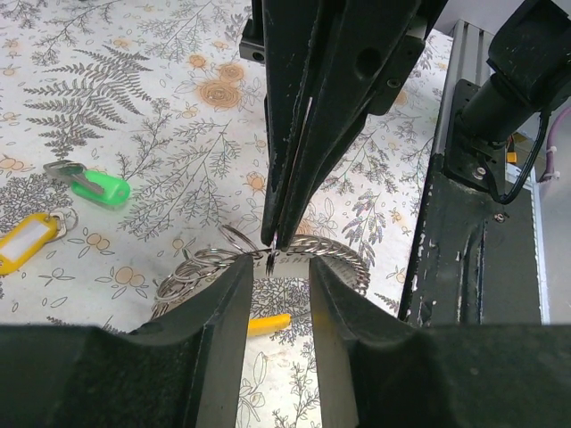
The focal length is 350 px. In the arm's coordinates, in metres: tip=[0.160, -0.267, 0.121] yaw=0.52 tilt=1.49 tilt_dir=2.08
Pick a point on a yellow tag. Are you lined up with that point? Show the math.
Yellow tag: at (37, 229)
Going straight down, the gripper lands at: (243, 335)
Offset right in the picture ≈ -0.149 m
Offset up in the picture ≈ 0.059 m
Picture right, in the arm's axes = (cos(yaw), sin(yaw)) = (cos(0.52), sin(0.52)) = (0.868, 0.497)
Picture up, in the arm's axes = (-sin(yaw), cos(yaw)) = (-0.497, 0.868)
Move = offset right × picture right + offset up × picture up = -0.149 × (0.868, 0.497) + 0.059 × (-0.497, 0.868) = (-0.159, -0.023) m
Target = tip + move = (0.160, -0.267) + (-0.159, -0.023) = (0.001, -0.290) m
Distance to move = √((-0.159)² + (-0.023)²) = 0.161 m
Lined up (within 0.02 m)? 0.161 ≥ 0.02, so no
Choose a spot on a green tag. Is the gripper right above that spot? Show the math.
Green tag: at (118, 189)
Going straight down, the gripper lands at: (243, 335)
Offset right in the picture ≈ -0.104 m
Offset up in the picture ≈ 0.096 m
Picture right, in the arm's axes = (cos(yaw), sin(yaw)) = (cos(0.52), sin(0.52)) = (0.868, 0.497)
Picture up, in the arm's axes = (-sin(yaw), cos(yaw)) = (-0.497, 0.868)
Move = offset right × picture right + offset up × picture up = -0.104 × (0.868, 0.497) + 0.096 × (-0.497, 0.868) = (-0.138, 0.032) m
Target = tip + move = (0.160, -0.267) + (-0.138, 0.032) = (0.022, -0.235) m
Distance to move = √((-0.138)² + 0.032²) = 0.142 m
Lined up (within 0.02 m)? 0.142 ≥ 0.02, so no
